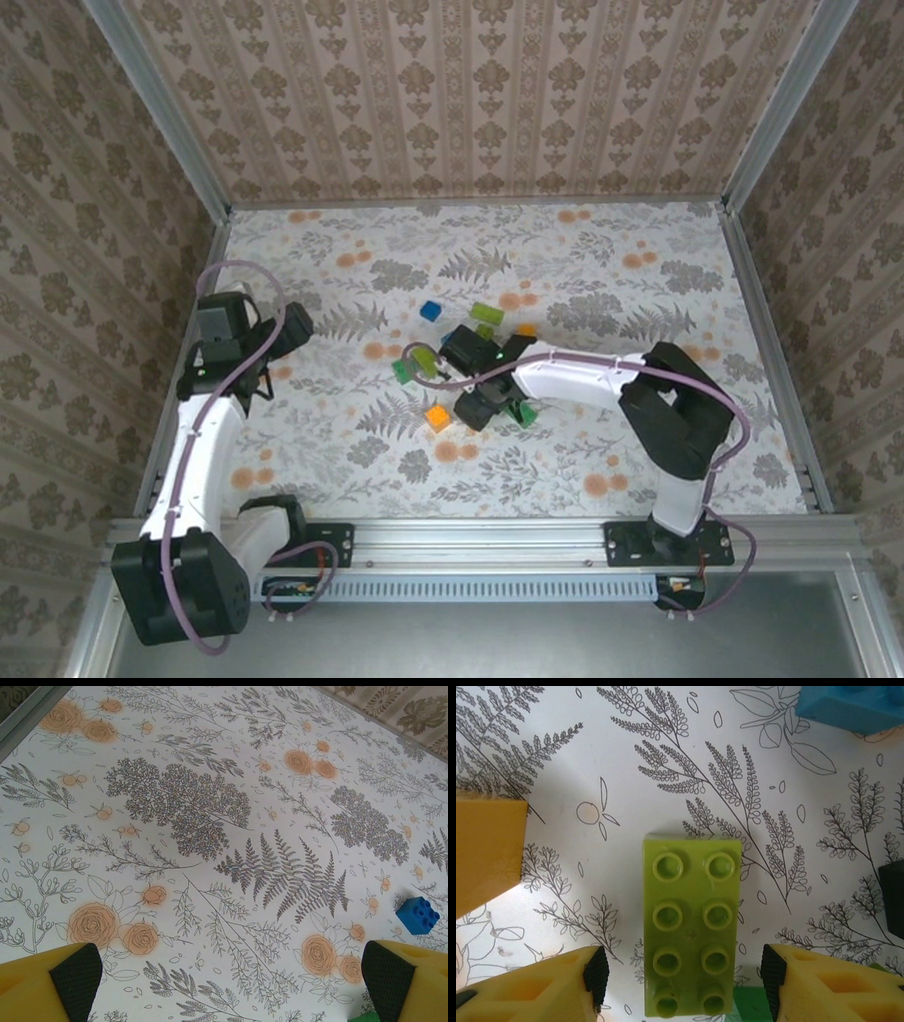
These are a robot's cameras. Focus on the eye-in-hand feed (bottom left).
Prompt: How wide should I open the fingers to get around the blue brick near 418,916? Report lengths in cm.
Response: 3.6 cm.

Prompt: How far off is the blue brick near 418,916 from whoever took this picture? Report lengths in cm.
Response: 30.5 cm.

